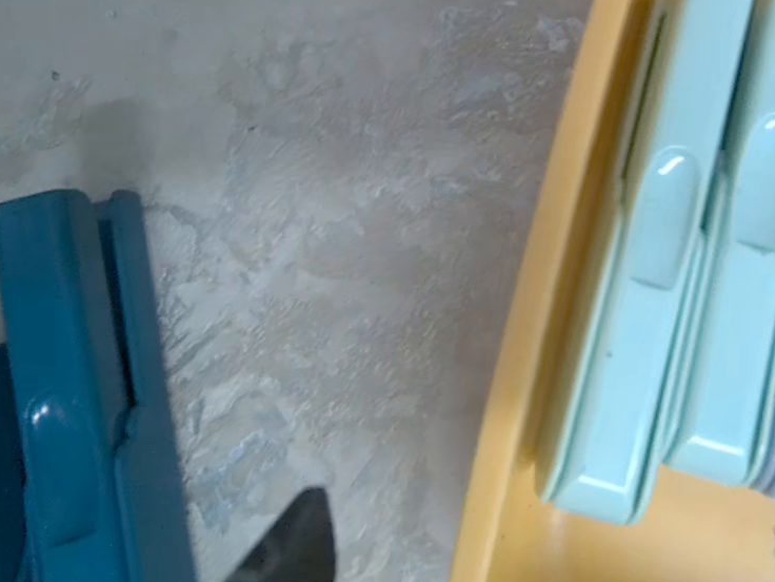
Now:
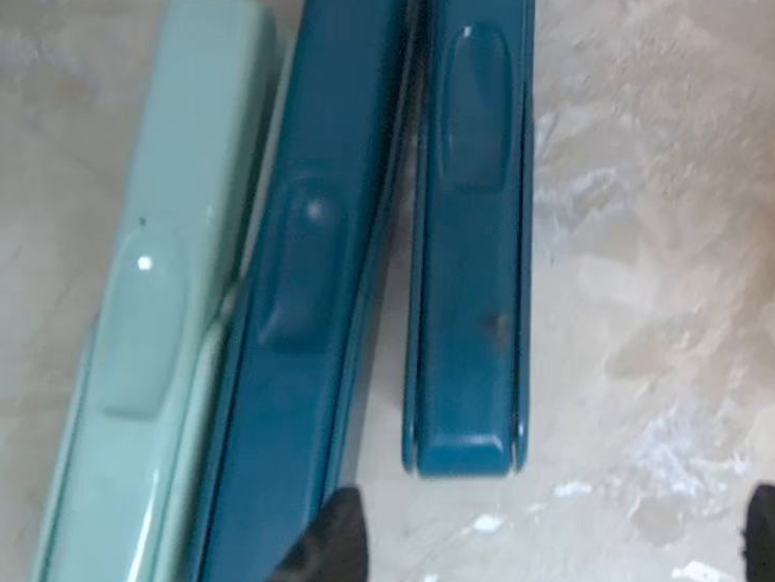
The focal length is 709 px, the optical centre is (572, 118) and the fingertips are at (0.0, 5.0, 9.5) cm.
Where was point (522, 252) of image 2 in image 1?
[128, 581]
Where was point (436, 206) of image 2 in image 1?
[45, 563]
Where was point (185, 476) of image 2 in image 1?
out of view
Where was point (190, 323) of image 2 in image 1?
out of view
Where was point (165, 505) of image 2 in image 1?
out of view
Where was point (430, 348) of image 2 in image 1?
out of view
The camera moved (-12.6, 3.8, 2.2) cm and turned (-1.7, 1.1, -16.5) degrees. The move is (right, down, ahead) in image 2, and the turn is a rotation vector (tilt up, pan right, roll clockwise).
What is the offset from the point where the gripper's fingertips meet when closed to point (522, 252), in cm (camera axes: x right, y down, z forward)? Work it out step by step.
In image 1: (128, 581)
Lens distortion: small
Corrected for the turn = (128, 581) rotated by (1.7, -1.1, 16.5) degrees = (6, 412)
Disparity in x = 6 - 522 = -516 px
Pixels from centre = 6 - 572 = -566 px
Depth = (focal length * move right - pixels from centre * move ahead) / disparity = (709 * (-12.6) - (-566) * 2.2) / (-516) = (-8933.4 - (-1245.2)) / (-516) = -7688.2 / (-516) = 14.9 cm
Right of the camera ≈ -1.1 cm
Down from the camera ≈ 2.6 cm
Offset = (right, down, depth) - fingertips = (-1.1, 2.6, 14.9) - (0.0, 5.0, 9.5) = (-1.1, -2.4, 5.4) cm
Would the fingertips close on that exact spot? no
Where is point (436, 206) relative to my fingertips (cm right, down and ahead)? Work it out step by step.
In image 1: (45, 563)
Lens distortion: small
Corrected for the turn = (45, 563) rotated by (1.7, -1.1, 16.5) degrees = (-71, 373)
Disparity in x = -71 - 436 = -507 px
Pixels from centre = -71 - 572 = -643 px
Depth = (focal length * move right - pixels from centre * move ahead) / disparity = (709 * (-12.6) - (-643) * 2.2) / (-507) = (-8933.4 - (-1414.6)) / (-507) = -7518.8 / (-507) = 14.8 cm
Right of the camera = (x - centre x) * depth / focal length = (436 - 572) * 14.8 / 709 = -2.8 cm
Down from the camera = (y - centre y) * depth / focal length = (206 - 118) * 14.8 / 709 = 1.8 cm
Offset = (right, down, depth) - fingertips = (-2.8, 1.8, 14.8) - (0.0, 5.0, 9.5) = (-2.8, -3.2, 5.3) cm
Would the fingertips close on that exact spot? no
